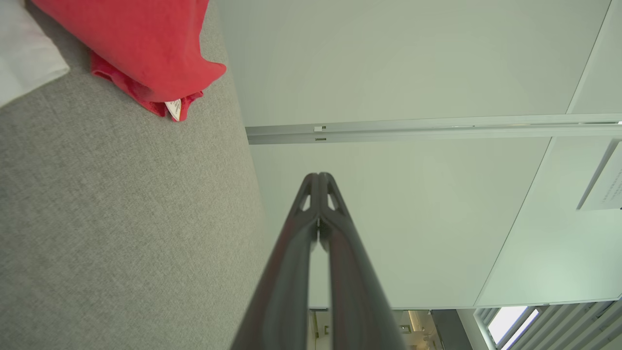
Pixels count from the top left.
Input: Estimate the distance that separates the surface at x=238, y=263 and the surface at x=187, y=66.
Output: 28.1 centimeters
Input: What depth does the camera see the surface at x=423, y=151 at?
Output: 75.6 centimeters
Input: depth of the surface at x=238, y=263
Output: 34.8 centimeters
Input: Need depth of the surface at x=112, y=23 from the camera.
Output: 11.9 centimeters
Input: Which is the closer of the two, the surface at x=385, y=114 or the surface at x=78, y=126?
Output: the surface at x=78, y=126
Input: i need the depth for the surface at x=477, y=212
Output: 86.7 centimeters
